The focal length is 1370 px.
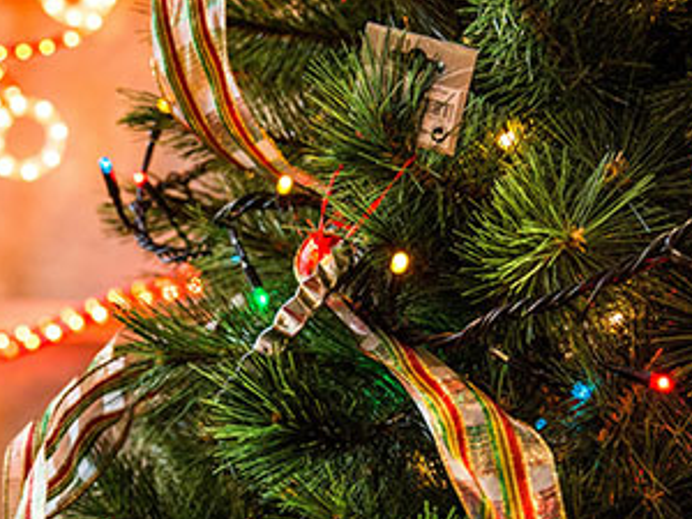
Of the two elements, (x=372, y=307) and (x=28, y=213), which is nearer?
(x=372, y=307)

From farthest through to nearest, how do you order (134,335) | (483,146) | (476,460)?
(134,335), (483,146), (476,460)

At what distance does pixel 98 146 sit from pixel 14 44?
13 centimetres

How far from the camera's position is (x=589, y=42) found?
63 centimetres

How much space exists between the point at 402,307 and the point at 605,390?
102 mm

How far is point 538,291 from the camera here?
0.57 meters

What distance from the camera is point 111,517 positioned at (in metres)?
0.74

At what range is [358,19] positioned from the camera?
0.76m

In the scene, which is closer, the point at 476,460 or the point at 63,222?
the point at 476,460

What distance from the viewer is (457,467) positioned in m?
0.54

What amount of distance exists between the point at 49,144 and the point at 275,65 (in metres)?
0.61

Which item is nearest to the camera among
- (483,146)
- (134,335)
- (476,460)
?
(476,460)

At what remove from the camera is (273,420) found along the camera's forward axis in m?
0.63

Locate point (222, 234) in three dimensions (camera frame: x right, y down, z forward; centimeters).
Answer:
(-7, -1, 76)

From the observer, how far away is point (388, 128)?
610 millimetres

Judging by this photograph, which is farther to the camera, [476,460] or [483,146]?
[483,146]

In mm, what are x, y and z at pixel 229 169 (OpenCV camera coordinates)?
(-65, -50, 768)

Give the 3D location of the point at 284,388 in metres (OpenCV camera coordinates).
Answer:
(-0.03, 0.06, 0.63)

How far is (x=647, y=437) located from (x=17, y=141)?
3.15ft

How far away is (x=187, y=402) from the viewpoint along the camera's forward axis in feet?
2.42

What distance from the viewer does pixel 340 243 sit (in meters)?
0.60

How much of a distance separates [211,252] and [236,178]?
0.04 metres

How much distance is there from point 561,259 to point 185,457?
0.99 ft
